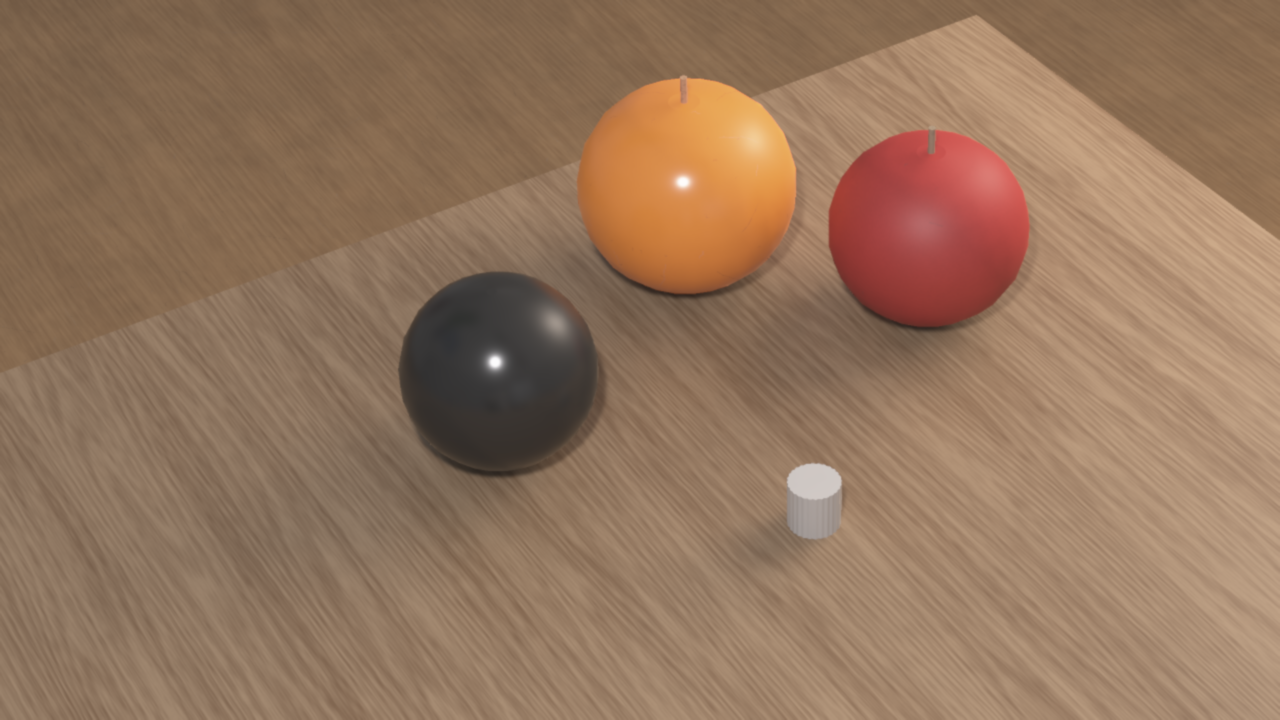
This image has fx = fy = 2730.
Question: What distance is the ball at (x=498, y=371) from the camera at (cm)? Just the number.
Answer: 87.7

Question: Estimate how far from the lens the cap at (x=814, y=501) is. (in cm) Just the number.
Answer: 88.0

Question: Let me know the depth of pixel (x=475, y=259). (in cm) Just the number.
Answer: 101.5

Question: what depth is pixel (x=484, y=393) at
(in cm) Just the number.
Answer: 87.8

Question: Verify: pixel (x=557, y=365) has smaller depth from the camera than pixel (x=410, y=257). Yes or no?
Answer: yes

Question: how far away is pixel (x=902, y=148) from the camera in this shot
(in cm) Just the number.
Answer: 94.9

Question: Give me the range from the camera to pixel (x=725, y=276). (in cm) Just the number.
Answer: 96.7

